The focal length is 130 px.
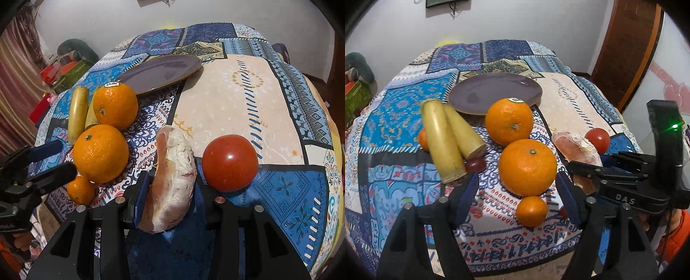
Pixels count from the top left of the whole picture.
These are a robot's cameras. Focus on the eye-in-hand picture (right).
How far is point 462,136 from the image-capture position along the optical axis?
16.0 centimetres

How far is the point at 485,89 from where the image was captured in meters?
0.274

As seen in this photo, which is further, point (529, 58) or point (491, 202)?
point (529, 58)

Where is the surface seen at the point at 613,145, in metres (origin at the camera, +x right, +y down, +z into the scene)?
(0.197, 0.014, 0.221)

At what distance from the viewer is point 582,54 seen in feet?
4.987

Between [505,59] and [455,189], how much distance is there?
0.463 meters

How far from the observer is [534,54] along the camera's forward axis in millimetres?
467

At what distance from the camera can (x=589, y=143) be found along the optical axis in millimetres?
168

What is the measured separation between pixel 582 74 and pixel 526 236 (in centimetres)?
235.6

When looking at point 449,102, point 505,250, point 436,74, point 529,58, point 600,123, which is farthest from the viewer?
point 529,58

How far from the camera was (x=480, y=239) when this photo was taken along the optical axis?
103 millimetres

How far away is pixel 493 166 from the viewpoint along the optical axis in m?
0.169

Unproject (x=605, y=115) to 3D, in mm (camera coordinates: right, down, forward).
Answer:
(222, -58, 279)

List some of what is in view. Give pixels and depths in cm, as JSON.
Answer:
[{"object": "empty purple plate", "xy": [496, 92], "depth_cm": 26.8}, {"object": "small orange", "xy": [531, 211], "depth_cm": 11.2}, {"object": "red grape", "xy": [475, 164], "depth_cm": 15.9}]

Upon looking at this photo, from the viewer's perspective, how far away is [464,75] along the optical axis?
34.6 centimetres

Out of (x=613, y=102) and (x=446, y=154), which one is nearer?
(x=446, y=154)

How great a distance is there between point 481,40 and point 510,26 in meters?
0.326

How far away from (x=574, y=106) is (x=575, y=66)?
1901 millimetres
